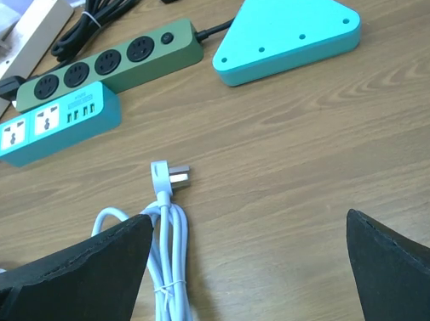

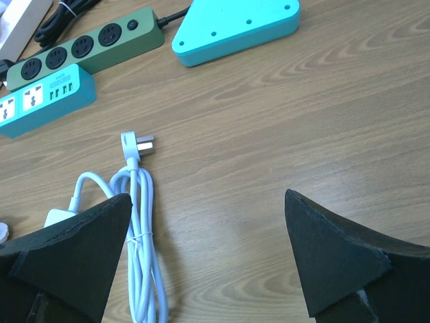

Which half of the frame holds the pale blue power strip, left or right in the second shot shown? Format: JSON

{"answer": "left"}

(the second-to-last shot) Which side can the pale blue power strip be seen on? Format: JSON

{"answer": "left"}

